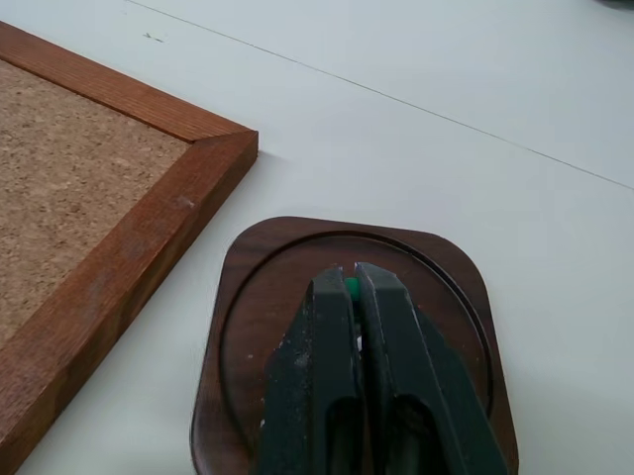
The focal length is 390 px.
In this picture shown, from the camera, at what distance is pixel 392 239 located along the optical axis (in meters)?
0.145

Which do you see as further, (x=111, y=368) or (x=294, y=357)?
(x=111, y=368)

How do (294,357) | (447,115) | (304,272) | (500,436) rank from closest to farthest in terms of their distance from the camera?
(294,357)
(500,436)
(304,272)
(447,115)

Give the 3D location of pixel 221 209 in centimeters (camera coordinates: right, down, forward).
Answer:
(-3.5, -1.1, 15.3)

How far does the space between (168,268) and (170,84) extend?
0.337 feet

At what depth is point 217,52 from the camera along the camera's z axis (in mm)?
207

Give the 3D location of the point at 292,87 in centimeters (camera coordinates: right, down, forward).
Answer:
(-1.0, -7.8, 20.1)

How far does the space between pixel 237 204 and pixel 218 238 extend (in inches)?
0.69

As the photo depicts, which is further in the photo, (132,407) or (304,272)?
(304,272)

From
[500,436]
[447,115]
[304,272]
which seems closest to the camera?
[500,436]

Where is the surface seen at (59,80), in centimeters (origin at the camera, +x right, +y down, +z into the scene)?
(-10.6, -6.6, 16.2)

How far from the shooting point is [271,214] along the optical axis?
154 millimetres

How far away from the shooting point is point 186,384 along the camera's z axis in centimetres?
11.5

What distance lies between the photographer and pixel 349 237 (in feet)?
0.474

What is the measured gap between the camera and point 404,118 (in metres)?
0.201

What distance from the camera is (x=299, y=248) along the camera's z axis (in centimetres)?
13.8

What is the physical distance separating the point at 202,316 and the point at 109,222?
44 millimetres

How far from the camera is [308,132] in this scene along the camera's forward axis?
0.600ft

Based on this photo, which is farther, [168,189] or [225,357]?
[168,189]

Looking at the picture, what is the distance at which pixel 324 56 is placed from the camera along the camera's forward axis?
0.725ft

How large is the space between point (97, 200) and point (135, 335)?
4.9 cm

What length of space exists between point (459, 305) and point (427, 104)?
4.87 inches

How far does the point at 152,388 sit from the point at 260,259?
51 mm
